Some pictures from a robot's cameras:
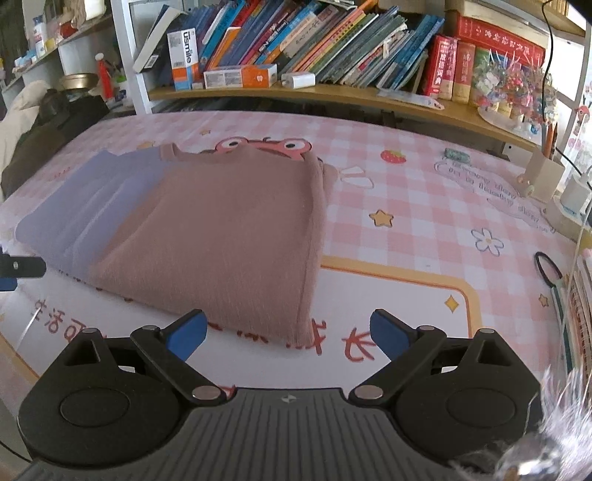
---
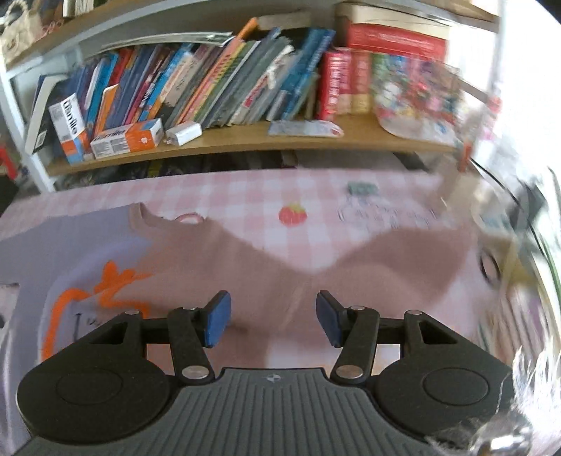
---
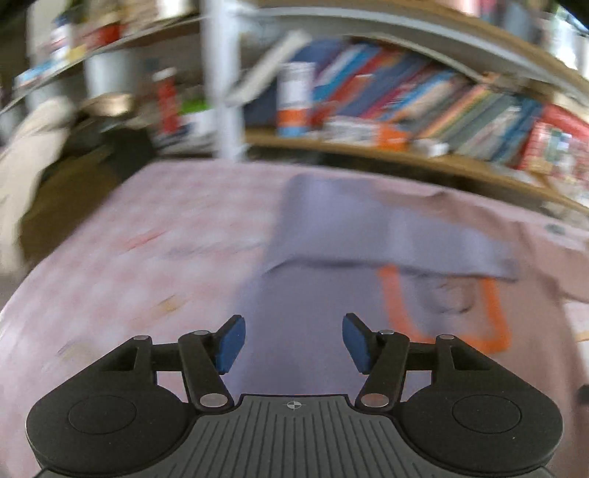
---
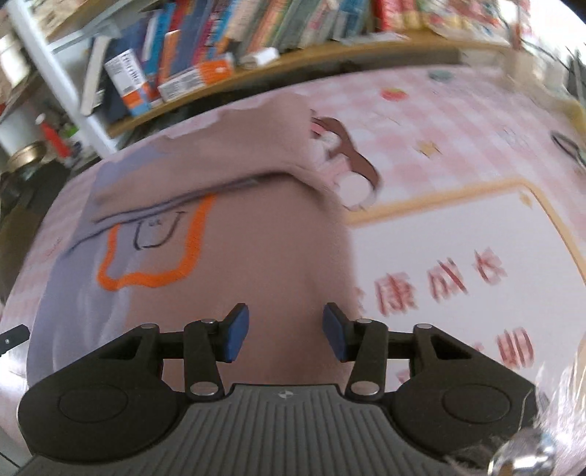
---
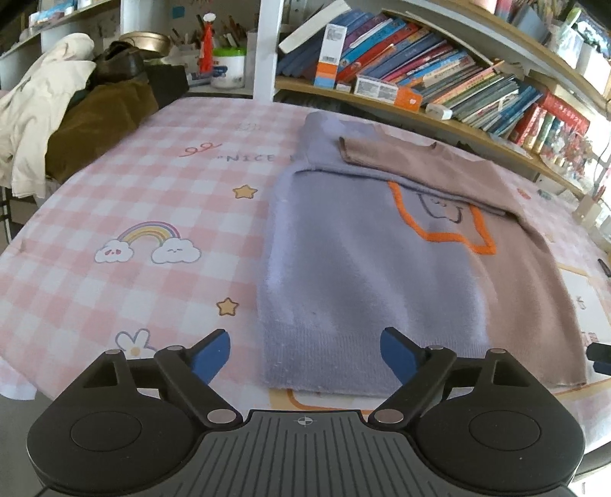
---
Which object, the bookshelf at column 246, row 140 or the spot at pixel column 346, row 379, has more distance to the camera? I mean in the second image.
The bookshelf at column 246, row 140.
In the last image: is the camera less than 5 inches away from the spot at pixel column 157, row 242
No.
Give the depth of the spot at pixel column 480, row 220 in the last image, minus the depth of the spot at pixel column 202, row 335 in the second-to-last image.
9.3 inches.
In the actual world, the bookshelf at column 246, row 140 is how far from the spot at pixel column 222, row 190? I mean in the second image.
3.9 inches.
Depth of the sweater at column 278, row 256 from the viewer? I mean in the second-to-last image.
7.9 inches.
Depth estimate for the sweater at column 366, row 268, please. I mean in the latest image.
9.0 inches.
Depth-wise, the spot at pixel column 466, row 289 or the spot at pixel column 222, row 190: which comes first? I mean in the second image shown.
The spot at pixel column 466, row 289.
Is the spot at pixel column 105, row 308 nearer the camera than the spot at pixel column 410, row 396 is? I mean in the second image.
No.
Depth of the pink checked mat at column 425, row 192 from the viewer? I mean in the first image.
11.7 inches.
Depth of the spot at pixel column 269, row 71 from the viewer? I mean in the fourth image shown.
16.1 inches.
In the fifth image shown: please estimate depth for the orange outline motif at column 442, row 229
11.1 inches.
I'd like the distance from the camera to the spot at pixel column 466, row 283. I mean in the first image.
8.2 inches.
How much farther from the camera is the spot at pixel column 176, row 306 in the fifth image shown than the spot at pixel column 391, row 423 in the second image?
6.0 inches.
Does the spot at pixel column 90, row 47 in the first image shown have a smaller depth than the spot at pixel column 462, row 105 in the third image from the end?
No.
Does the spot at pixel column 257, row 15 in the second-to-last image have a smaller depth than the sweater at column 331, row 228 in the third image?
No.
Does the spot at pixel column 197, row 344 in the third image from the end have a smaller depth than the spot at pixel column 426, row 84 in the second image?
Yes.
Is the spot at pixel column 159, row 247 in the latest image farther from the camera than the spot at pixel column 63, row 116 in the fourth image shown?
No.
